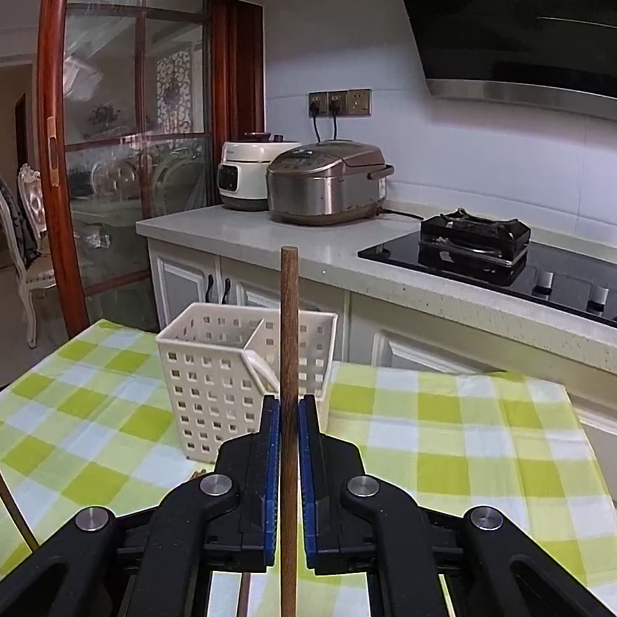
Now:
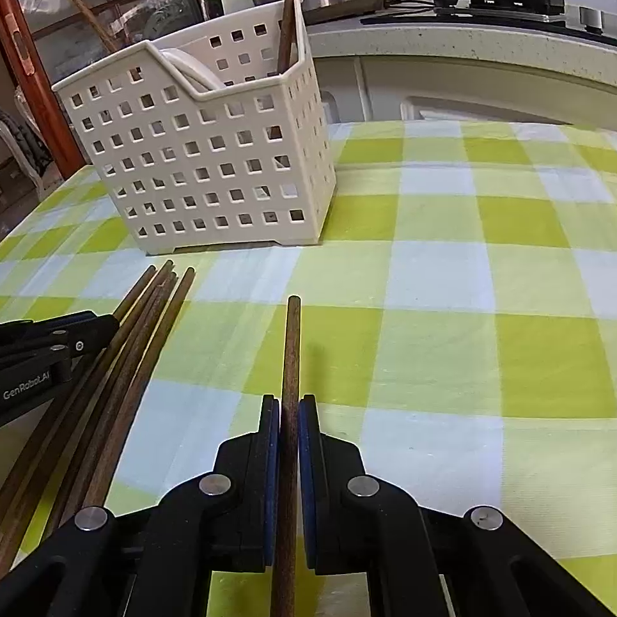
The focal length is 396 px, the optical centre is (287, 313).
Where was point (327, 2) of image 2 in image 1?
[330, 210]
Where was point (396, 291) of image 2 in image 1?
hidden
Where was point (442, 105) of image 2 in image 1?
[407, 341]
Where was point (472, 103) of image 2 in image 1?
[431, 345]
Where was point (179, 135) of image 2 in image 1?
[244, 406]
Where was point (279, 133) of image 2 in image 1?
hidden
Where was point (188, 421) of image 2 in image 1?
[239, 583]
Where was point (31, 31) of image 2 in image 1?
[65, 141]
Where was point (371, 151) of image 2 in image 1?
[350, 399]
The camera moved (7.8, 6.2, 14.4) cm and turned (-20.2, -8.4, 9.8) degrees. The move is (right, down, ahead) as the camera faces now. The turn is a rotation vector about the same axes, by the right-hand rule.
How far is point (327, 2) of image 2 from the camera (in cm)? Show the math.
Match in image 1: (330, 210)
Lens distortion: too large to triangulate
Depth ≈ 64.7 cm
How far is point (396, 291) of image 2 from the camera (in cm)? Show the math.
Match in image 1: hidden, so can't triangulate
Depth ≈ 20.0 cm
